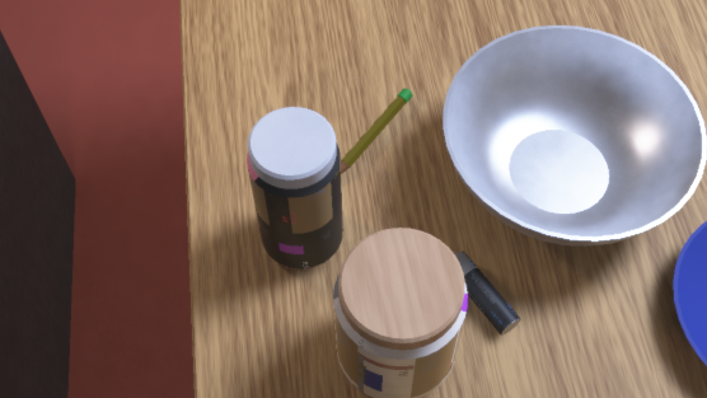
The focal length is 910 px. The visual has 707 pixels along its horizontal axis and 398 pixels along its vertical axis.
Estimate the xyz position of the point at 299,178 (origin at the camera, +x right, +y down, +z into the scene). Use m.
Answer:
(-0.034, -0.013, 0.568)

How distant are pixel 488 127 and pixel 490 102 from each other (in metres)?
0.020

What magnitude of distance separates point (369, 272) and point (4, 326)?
85.2 centimetres

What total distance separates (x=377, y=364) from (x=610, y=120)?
30.2 centimetres

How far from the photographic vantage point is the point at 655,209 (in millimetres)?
660

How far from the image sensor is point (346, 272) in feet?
1.827

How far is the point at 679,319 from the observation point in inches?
24.66

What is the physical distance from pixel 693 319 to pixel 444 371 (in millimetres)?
184

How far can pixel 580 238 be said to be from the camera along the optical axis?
0.612 m

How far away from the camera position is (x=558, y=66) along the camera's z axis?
2.391 feet

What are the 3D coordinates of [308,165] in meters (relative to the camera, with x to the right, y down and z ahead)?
(-0.028, -0.021, 0.571)

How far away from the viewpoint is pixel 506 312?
63.7 cm

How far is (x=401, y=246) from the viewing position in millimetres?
566

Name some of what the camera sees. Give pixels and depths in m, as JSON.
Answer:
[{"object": "jar", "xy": [398, 314], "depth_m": 0.542}, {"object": "bowl", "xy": [574, 135], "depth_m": 0.731}, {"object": "battery", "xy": [487, 296], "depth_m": 0.643}, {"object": "pencil", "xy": [375, 129], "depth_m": 0.729}]

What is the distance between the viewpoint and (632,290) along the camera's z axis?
664 mm
